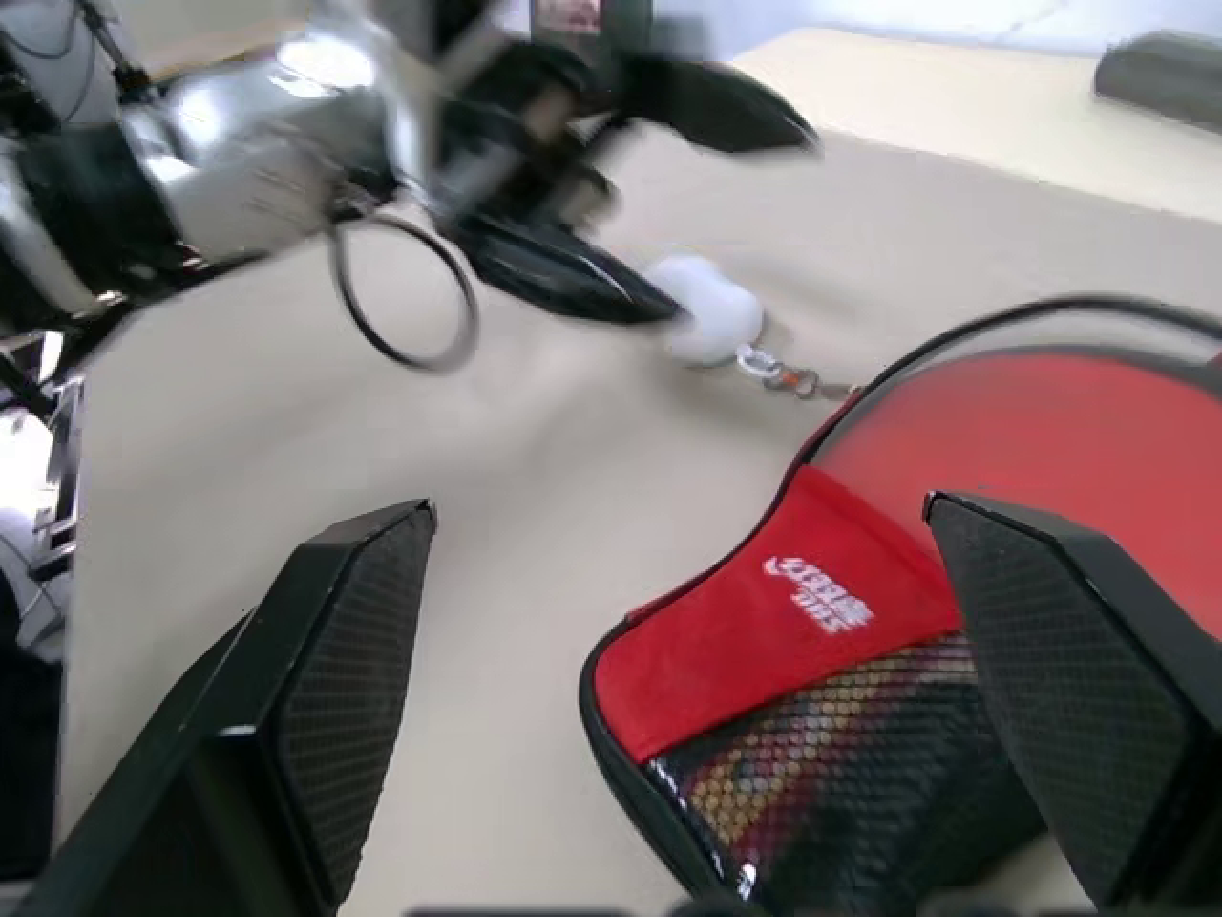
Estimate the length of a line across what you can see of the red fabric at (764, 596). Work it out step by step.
Actual span ~ 10.9 cm
Endpoints: (599, 666), (907, 537)
Span in the image = sqrt((907 - 599)**2 + (666 - 537)**2) = 334 px
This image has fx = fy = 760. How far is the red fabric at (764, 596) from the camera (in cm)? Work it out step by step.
Distance from the camera = focal length * actual span / span in the image = 760 * 10.9 / 334 = 24.8 cm
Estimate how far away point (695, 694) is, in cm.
21.9
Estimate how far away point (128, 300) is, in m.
0.27
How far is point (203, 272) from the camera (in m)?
0.28
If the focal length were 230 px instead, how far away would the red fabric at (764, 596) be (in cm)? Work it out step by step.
Distance from the camera = focal length * actual span / span in the image = 230 * 10.9 / 334 = 7.5 cm
